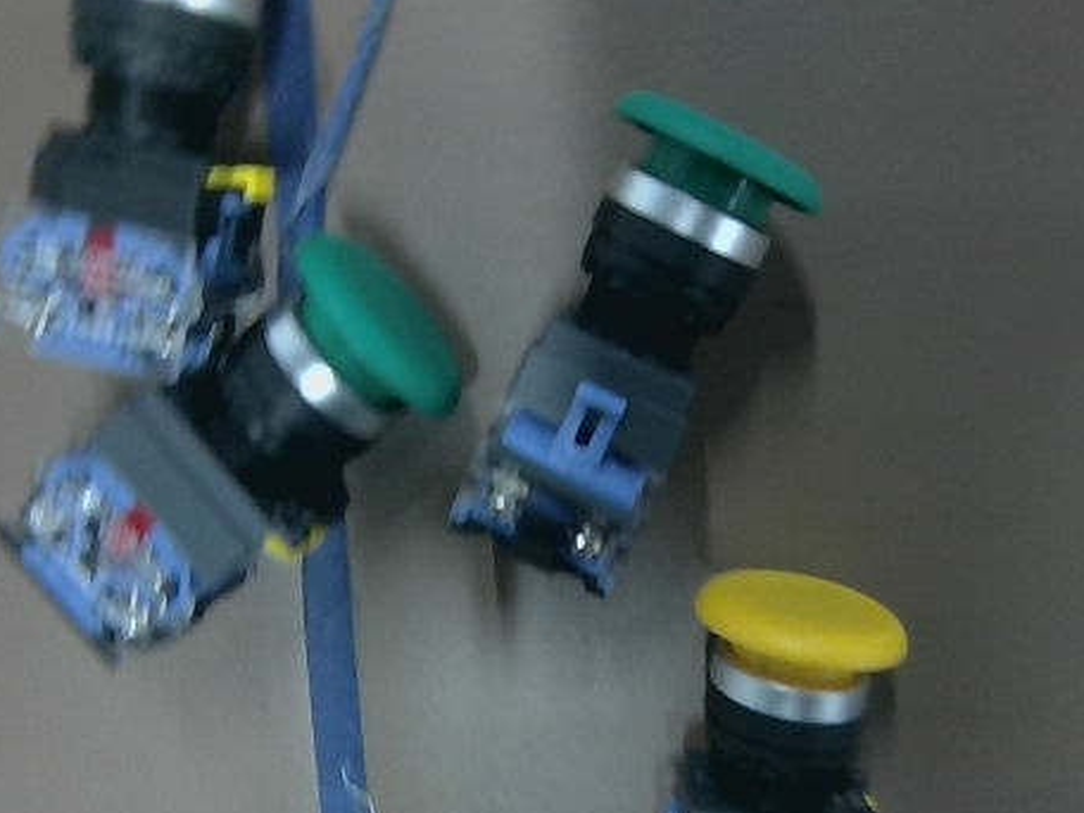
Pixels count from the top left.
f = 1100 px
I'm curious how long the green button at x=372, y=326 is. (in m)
0.036m end to end.
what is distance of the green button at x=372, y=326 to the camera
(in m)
Its depth is about 0.177m.
